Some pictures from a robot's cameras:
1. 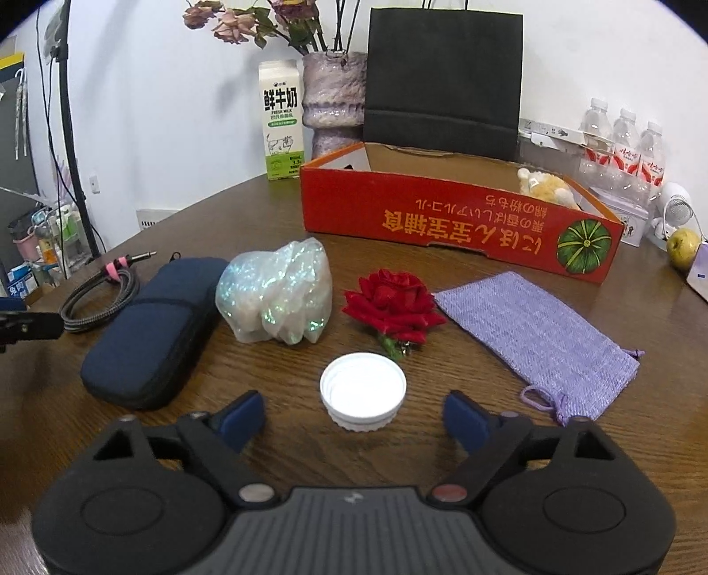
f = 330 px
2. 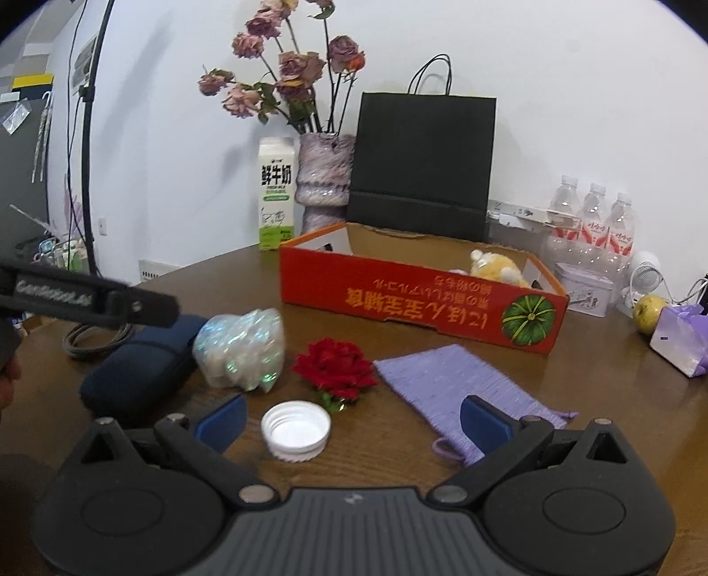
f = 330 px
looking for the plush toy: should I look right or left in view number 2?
right
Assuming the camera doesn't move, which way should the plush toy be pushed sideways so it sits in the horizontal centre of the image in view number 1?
left
